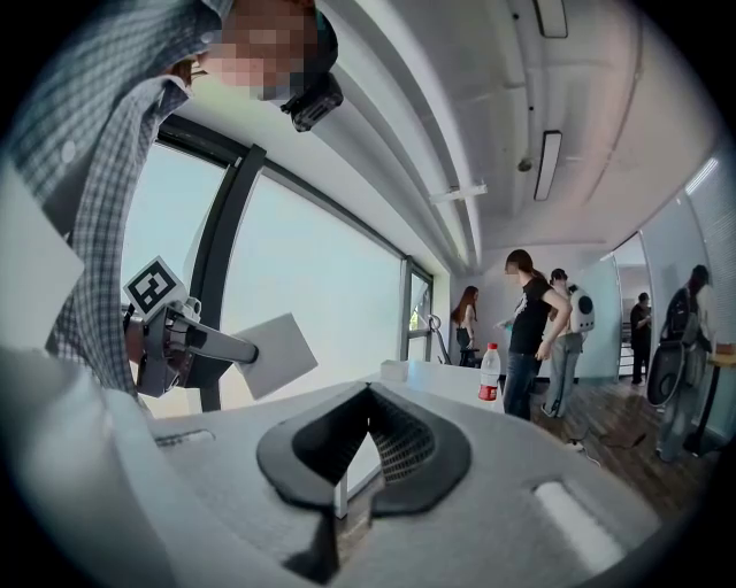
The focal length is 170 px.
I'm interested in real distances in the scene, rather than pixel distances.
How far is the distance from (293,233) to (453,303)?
110.97 inches

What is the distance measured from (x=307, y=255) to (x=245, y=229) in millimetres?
378

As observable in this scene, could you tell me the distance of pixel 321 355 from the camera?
1.05 m

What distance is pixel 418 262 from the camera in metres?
2.10

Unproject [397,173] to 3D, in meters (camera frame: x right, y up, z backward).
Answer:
(0.192, 0.831, -1.059)

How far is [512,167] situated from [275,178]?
308.6 centimetres

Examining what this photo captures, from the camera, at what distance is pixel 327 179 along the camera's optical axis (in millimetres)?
858

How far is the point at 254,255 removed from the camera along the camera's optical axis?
0.74 meters

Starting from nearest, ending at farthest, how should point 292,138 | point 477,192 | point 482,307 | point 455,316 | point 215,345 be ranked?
point 215,345 → point 292,138 → point 477,192 → point 455,316 → point 482,307

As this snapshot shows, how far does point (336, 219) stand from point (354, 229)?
0.621 feet

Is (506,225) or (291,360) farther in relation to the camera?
(506,225)

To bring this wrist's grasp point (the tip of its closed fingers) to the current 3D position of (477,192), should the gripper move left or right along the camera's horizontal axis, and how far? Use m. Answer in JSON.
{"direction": "right", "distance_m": 0.781}

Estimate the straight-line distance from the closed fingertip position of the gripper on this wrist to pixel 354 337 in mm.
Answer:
1239

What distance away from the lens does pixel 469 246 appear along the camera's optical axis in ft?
7.73

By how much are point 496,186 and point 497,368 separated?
318.4cm

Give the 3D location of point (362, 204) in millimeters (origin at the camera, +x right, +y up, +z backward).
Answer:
(-45, 587, -1076)

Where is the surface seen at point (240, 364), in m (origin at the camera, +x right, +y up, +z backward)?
(-0.166, -0.092, -0.185)

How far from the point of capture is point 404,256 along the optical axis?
1.88 metres

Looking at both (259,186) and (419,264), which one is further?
(419,264)

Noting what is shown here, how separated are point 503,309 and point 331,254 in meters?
3.17

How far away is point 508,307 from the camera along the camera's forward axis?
2.66m

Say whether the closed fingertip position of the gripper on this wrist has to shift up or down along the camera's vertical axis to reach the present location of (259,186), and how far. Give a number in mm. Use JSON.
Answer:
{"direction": "up", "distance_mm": 604}

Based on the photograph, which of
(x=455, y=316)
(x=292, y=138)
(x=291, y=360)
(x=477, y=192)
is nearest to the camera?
(x=291, y=360)

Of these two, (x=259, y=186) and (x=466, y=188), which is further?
(x=466, y=188)

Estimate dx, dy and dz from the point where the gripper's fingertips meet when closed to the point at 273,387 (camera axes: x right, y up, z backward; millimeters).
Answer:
(-123, -74, -93)

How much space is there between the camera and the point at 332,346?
1129 millimetres

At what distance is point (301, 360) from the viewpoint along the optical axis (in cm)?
23.3
